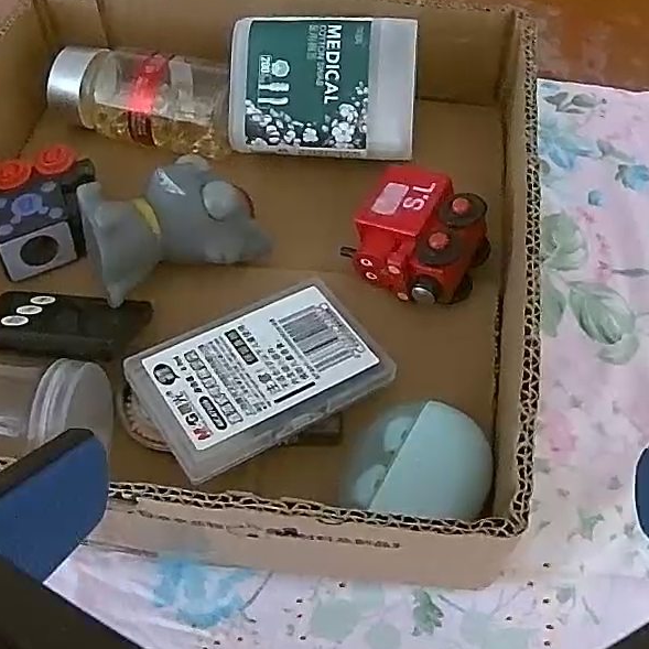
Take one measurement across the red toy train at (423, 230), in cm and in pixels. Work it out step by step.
Actual size ~ 5.2 cm
Edges: (392, 291), (450, 182)
Size in pixels = sqrt((450 - 392)**2 + (291 - 182)**2) = 123 px
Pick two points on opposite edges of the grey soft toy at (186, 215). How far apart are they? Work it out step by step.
Actual size ~ 6.7 cm
Edges: (88, 250), (246, 195)
Size in pixels = sqrt((246 - 88)**2 + (250 - 195)**2) = 167 px
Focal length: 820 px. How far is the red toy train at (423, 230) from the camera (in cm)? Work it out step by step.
Depth = focal length * actual size / size in pixels = 820 * 5.2 / 123 = 34.7 cm
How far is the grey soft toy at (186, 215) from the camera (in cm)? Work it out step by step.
Depth = focal length * actual size / size in pixels = 820 * 6.7 / 167 = 32.9 cm
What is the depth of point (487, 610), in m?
0.280
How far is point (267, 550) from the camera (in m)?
0.253
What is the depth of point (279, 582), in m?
0.284
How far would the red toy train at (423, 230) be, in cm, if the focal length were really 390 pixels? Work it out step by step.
Depth = focal length * actual size / size in pixels = 390 * 5.2 / 123 = 16.5 cm
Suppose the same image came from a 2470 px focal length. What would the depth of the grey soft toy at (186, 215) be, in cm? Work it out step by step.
Depth = focal length * actual size / size in pixels = 2470 * 6.7 / 167 = 99.1 cm
